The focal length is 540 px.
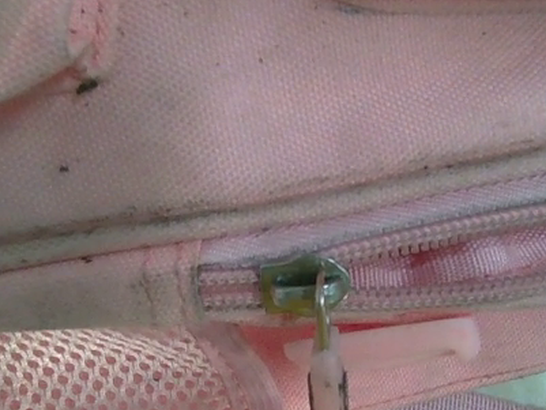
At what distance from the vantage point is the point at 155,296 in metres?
0.095

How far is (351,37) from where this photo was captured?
9.6 cm

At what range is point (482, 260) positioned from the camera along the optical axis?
0.326ft

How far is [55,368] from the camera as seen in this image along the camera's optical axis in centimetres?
10.9

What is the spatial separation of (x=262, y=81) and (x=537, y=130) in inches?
2.01

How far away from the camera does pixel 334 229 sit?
0.315ft

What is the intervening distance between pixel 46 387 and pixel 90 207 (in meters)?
0.042

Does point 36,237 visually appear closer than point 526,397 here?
Yes

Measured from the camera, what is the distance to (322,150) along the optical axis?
9.4 centimetres

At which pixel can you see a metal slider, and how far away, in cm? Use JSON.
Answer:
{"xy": [304, 284], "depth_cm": 9.3}

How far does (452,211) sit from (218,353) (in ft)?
0.177

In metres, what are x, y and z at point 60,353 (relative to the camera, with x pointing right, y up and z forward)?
(-0.042, -0.030, 0.109)

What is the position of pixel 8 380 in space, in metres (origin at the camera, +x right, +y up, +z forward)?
(-0.052, -0.035, 0.108)

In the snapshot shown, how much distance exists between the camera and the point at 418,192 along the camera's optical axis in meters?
0.097

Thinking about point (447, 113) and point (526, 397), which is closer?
point (447, 113)

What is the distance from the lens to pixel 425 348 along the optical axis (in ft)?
0.362
